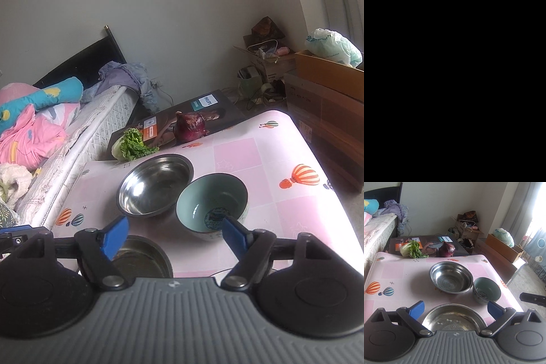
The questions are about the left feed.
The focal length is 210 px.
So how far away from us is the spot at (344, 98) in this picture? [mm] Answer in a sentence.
The camera is separated from the spot at (344, 98) by 569 mm.

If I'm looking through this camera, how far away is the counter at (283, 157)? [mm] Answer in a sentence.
Looking through the camera, the counter at (283, 157) is about 396 mm away.

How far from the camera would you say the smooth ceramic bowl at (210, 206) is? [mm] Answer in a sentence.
The smooth ceramic bowl at (210, 206) lies at roughly 357 mm from the camera.

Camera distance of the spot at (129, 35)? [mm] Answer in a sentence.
By my estimate, the spot at (129, 35) is 1420 mm from the camera.

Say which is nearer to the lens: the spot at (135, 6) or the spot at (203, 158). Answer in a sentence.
When the spot at (135, 6) and the spot at (203, 158) are compared by distance to the camera, the closer is the spot at (203, 158).

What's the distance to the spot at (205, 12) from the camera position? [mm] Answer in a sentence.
Seen from the camera, the spot at (205, 12) lies at a depth of 1283 mm.

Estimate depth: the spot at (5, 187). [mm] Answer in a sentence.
The spot at (5, 187) has a depth from the camera of 594 mm.

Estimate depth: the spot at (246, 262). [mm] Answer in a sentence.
Seen from the camera, the spot at (246, 262) lies at a depth of 70 mm.

